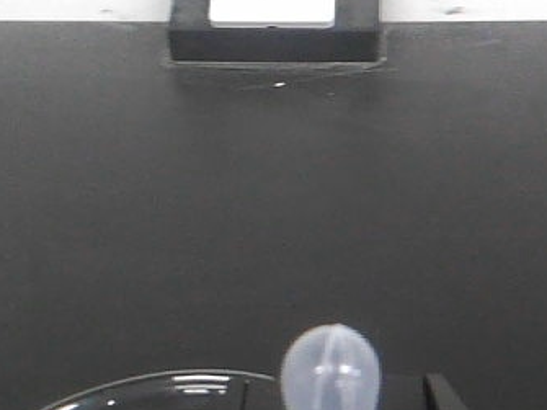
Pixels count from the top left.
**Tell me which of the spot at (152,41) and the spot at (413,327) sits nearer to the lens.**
The spot at (413,327)

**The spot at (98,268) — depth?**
37.0 cm

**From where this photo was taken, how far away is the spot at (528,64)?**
55.6 cm

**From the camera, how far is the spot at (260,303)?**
34.3 cm

